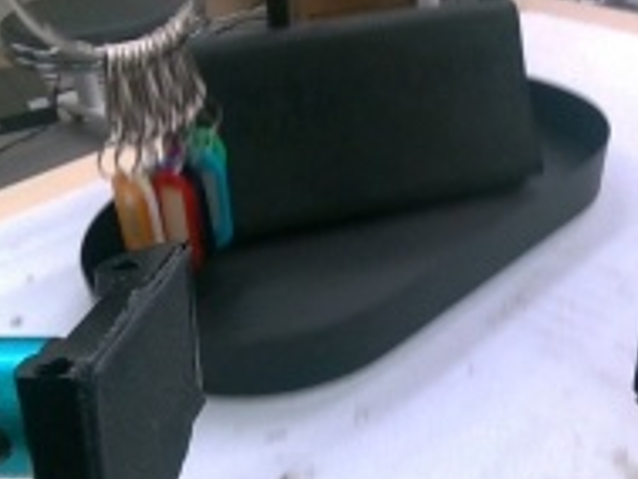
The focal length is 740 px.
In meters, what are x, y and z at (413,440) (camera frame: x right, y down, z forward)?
(0.034, 0.071, 0.254)

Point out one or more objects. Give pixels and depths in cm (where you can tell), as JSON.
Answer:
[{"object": "black oval tray", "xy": [558, 173]}, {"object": "black wallet-like block", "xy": [366, 116], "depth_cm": 34.0}]

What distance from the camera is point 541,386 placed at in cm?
27.2

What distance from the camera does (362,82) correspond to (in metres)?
0.333

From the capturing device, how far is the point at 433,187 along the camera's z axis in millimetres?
367

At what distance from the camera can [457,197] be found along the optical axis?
37.9 cm

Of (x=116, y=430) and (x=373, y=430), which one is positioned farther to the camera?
(x=373, y=430)

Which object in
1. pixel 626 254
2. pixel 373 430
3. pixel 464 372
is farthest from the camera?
pixel 626 254

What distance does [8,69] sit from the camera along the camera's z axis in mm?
2343

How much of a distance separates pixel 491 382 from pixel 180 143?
6.32 inches

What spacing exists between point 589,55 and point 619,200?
22.2 centimetres

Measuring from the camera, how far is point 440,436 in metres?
0.255

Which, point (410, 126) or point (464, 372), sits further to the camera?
point (410, 126)

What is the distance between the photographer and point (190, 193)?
1.057 ft

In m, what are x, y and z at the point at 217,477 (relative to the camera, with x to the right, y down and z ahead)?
(-0.034, 0.082, 0.248)

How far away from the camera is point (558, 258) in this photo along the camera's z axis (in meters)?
0.341

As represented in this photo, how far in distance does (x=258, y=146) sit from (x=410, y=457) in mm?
151

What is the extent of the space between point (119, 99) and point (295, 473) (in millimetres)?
165
